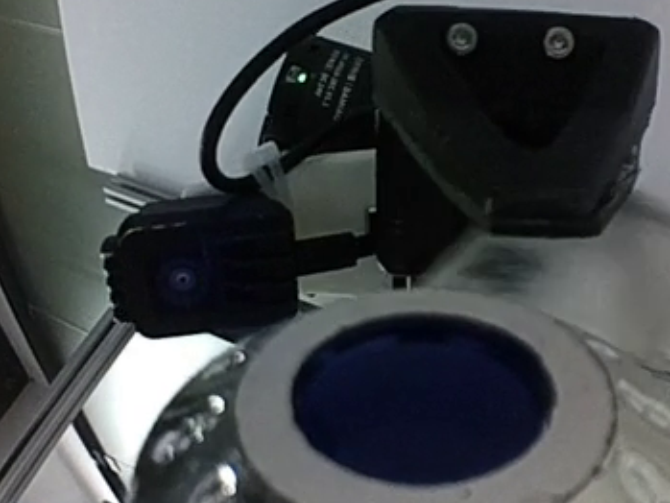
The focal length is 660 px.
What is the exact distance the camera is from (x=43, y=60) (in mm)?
1361

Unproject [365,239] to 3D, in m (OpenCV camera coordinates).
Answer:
(0.009, -0.004, 0.186)

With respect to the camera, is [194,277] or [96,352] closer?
[194,277]

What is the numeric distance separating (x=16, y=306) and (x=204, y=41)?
6.261ft

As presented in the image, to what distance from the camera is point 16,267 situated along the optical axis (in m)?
2.098

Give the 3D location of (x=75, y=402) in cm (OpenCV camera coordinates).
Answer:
(-26.7, 15.7, 63.8)

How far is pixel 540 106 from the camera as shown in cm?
13.4

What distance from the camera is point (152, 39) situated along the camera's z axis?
0.725 metres

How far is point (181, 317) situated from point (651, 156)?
1.753ft

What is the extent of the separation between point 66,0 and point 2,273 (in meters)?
1.656

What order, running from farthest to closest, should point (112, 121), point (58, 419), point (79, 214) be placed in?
point (79, 214) → point (112, 121) → point (58, 419)

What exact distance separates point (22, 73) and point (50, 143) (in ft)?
0.639

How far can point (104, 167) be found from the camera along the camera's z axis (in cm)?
92.7

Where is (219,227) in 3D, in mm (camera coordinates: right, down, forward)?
(-32, -6, 182)

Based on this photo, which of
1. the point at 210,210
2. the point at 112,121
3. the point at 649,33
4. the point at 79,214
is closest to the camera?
the point at 649,33

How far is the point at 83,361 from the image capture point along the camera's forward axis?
662mm

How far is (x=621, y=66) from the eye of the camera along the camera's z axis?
123 mm

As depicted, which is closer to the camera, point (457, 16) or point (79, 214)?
point (457, 16)

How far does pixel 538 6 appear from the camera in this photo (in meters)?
0.527

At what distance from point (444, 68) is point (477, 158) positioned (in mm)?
35

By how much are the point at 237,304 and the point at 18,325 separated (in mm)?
2416

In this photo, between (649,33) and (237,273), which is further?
(237,273)

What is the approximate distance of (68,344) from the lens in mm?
2327
